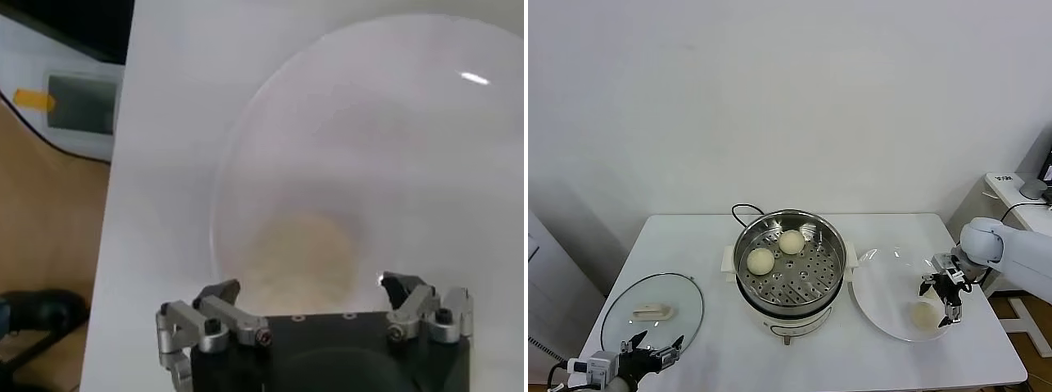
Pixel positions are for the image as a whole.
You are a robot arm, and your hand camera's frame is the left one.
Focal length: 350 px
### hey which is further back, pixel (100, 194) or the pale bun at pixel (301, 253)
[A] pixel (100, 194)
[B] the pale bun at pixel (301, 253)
[A] pixel (100, 194)

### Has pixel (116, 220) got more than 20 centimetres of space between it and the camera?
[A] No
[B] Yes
[B] Yes

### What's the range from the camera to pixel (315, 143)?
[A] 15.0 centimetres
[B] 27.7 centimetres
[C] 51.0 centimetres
[B] 27.7 centimetres

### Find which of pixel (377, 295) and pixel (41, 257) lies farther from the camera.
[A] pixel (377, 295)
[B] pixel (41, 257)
[B] pixel (41, 257)

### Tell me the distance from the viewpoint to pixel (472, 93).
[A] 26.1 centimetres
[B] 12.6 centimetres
[A] 26.1 centimetres

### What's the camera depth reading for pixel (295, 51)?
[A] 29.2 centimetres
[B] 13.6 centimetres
[A] 29.2 centimetres

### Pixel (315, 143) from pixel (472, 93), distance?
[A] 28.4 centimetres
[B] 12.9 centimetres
[B] 12.9 centimetres

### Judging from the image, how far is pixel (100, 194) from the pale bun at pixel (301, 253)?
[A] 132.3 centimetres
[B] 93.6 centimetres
[B] 93.6 centimetres

